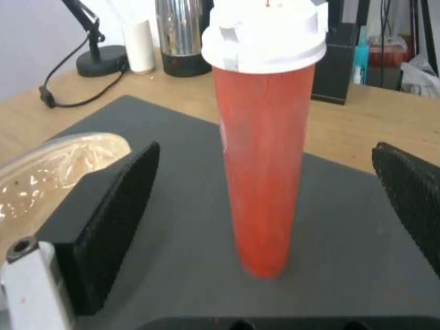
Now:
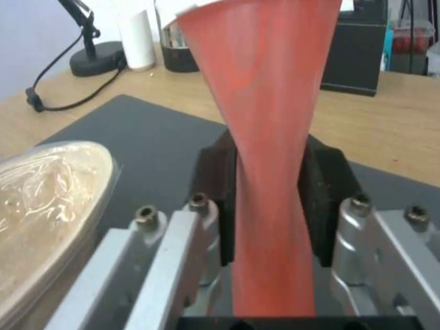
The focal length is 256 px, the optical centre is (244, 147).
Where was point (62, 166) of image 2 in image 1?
[89, 151]
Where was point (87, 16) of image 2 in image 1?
[93, 22]
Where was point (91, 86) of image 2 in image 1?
[97, 86]
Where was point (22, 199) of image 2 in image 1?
[58, 176]
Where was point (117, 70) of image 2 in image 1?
[120, 72]
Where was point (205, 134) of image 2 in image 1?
[200, 132]
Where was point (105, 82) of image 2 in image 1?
[110, 83]
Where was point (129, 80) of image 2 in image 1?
[132, 82]
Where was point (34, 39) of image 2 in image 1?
[38, 38]
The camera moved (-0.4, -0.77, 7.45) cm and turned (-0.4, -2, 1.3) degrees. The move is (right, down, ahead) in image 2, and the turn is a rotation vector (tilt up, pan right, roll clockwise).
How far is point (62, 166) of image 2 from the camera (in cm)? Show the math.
Match in image 1: (89, 151)
Lens distortion: small
With the camera's turn undone = (89, 151) rotated by (0.4, 2, -1.3) degrees = (101, 152)
Disparity in x = 101 − 62 = 39 px
Pixels from centre = 101 − 244 = -143 px
Depth = (focal length × move right − pixels from centre × move ahead) ÷ disparity = (256 × (-0.4) − (-143) × 7.45) ÷ 39 = (-102.4 − (-1065.35)) ÷ 39 = 962.95 ÷ 39 = 24.7 cm
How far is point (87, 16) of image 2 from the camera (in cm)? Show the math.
Match in image 1: (93, 22)
Lens distortion: small, but non-square pixels can throw off triangulation
Depth by eye ≈ 61.8 cm
